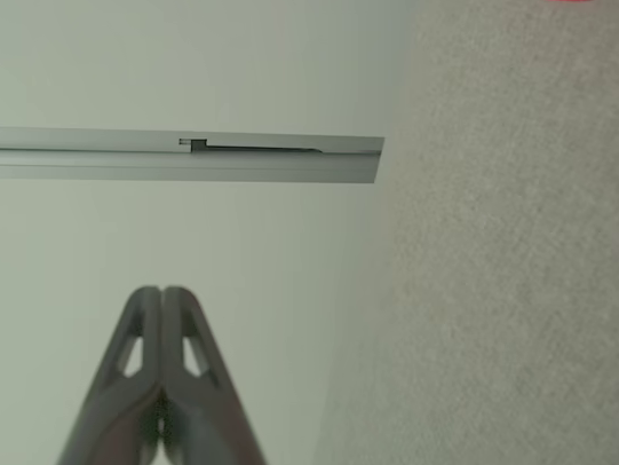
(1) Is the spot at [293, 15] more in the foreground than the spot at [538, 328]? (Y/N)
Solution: N
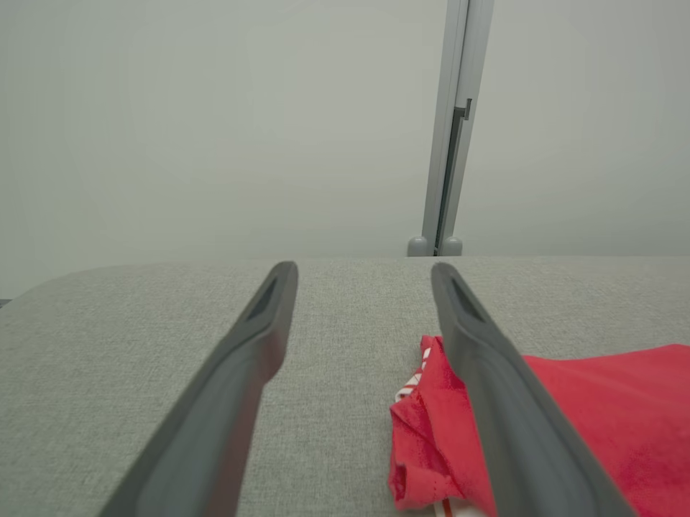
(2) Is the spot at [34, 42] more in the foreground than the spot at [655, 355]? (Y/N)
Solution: N
